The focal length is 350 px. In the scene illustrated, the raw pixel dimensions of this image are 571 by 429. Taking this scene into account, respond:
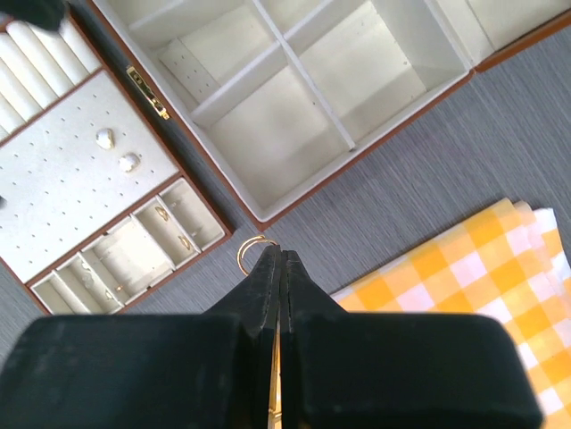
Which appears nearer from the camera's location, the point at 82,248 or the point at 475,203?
the point at 82,248

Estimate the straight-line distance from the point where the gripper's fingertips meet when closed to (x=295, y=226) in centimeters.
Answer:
14.0

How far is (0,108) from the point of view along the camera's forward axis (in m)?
0.247

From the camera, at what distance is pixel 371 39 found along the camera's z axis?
0.873 feet

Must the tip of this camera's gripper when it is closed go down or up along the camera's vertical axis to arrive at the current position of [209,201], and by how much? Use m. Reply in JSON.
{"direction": "up", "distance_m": 0.027}

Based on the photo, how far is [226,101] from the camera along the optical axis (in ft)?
0.809

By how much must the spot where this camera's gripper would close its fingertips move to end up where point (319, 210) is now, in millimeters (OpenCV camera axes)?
(30, -21, 138)

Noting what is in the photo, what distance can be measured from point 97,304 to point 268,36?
254mm

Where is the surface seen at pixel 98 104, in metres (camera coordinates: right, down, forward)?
(-0.135, -0.079, 0.248)

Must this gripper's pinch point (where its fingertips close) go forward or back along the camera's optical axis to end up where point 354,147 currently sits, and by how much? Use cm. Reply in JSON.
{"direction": "forward", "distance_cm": 8.1}

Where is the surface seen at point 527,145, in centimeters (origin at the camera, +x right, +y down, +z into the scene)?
(20.0, -5.7, 28.7)

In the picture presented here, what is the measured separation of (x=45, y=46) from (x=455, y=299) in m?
0.373

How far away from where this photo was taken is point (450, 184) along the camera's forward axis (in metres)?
0.289

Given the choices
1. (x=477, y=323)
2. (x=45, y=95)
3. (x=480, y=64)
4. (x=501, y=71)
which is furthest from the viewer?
(x=501, y=71)

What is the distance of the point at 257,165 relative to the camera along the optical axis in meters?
0.276

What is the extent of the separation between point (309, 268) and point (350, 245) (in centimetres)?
4.0

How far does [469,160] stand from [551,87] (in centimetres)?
8.7

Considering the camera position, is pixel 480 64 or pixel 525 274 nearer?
pixel 480 64

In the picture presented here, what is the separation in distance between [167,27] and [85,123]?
3.55 inches

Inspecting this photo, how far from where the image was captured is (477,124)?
283mm

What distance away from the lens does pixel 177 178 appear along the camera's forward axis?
258 mm

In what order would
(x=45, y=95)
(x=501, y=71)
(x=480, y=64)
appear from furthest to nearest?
(x=501, y=71) > (x=45, y=95) > (x=480, y=64)

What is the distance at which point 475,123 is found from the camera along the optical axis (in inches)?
11.14

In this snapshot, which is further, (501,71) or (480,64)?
(501,71)

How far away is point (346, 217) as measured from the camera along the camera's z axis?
0.290 m

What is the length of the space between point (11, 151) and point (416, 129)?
12.09 inches

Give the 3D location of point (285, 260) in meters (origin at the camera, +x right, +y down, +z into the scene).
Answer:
(0.000, 0.017, 0.125)
